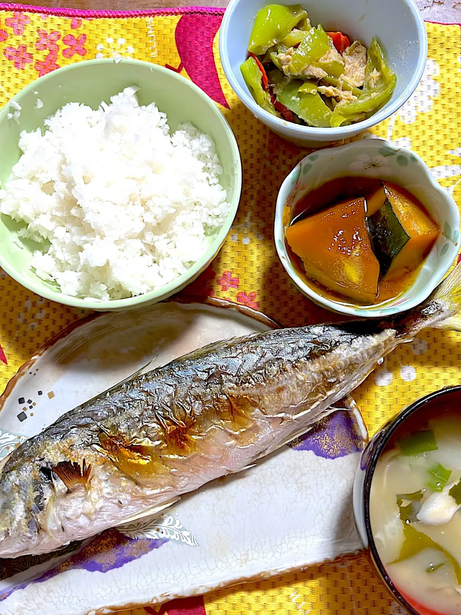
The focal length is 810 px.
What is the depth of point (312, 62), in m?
0.410
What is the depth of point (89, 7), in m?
0.476
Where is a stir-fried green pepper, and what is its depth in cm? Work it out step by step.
Pixel: (370, 90)
Edge pixels: (337, 127), (385, 61)
Size in pixels = sqrt((385 - 337)**2 + (127 - 61)**2) = 82 px
Actual size ~ 4.2 cm
Distance = focal length * actual size / size in pixels = 810 * 4.2 / 82 = 41.5 cm
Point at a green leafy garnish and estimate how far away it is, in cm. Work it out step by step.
Pixel: (418, 443)
Edge pixels: (400, 447), (435, 439)
Size in pixels = sqrt((435 - 400)**2 + (447 - 439)**2) = 36 px
Actual size ~ 1.8 cm
Distance = focal length * actual size / size in pixels = 810 * 1.8 / 36 = 40.5 cm
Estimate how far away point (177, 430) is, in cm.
39.1
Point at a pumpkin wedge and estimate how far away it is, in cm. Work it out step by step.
Pixel: (337, 250)
Edge pixels: (315, 214), (370, 302)
Size in pixels = sqrt((370 - 315)**2 + (302 - 214)**2) = 104 px
Actual size ~ 5.3 cm
Distance = focal length * actual size / size in pixels = 810 * 5.3 / 104 = 41.3 cm
